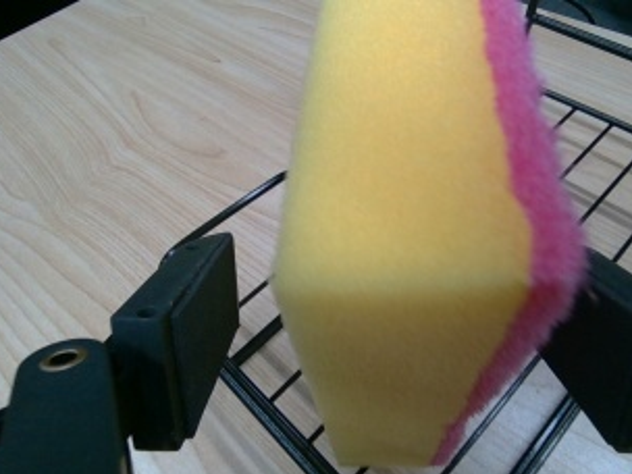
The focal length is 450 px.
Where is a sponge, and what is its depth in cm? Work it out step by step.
Position in the image: (429, 258)
Endpoints: (281, 232), (578, 232)
Apparent size = 578 - 281 = 297 px
Actual size ≈ 2.8 cm
Distance = focal length · actual size / apparent size = 450 · 2.8 / 297 = 4.2 cm
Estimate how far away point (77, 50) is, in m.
0.34
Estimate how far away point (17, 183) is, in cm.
26.1
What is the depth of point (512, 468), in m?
0.16
